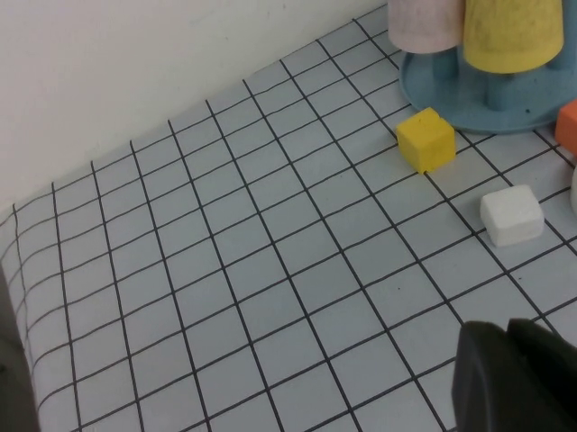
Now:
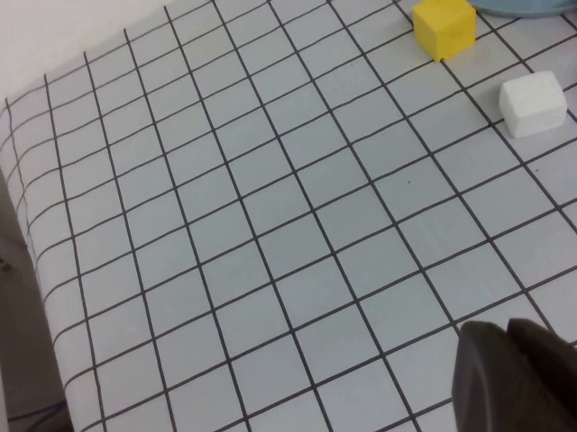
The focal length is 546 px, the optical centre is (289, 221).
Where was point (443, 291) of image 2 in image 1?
[435, 400]
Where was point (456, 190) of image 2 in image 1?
[444, 297]
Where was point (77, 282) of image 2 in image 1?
[72, 389]
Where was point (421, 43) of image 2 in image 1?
[405, 157]
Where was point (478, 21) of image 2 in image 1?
[457, 137]
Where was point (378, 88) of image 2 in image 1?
[367, 198]
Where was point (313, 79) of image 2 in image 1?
[306, 188]
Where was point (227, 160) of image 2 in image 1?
[224, 266]
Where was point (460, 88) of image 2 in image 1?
[443, 199]
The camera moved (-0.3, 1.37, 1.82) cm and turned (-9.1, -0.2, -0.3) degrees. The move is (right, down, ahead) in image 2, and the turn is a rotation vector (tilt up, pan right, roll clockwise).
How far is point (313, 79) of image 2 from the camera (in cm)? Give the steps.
Match in image 1: (306, 188)
Lens distortion: small
Corrected for the turn = (306, 188) rotated by (9.1, 0.2, 0.3) degrees = (309, 99)
Parallax in y = 99 - 79 = 20 px
Pixels from centre = 99 - 221 = -122 px
Depth = (focal length · move down - pixels from centre · move ahead) / parallax = (546 · 1.37 - (-122) · 1.82) / 20 = (748.02 - (-222.04)) / 20 = 970.06 / 20 = 48.5 cm
